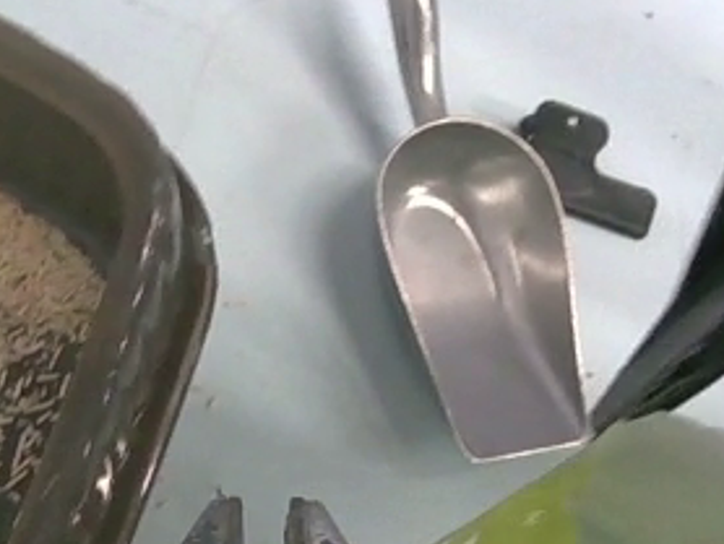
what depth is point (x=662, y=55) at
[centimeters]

54 centimeters

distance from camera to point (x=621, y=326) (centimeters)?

47 centimeters

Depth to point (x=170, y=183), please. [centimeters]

30 centimeters

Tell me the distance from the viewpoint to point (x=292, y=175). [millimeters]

440 millimeters

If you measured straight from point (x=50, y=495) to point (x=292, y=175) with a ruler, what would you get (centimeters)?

21 centimeters

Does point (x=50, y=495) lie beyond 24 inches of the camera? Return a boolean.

False

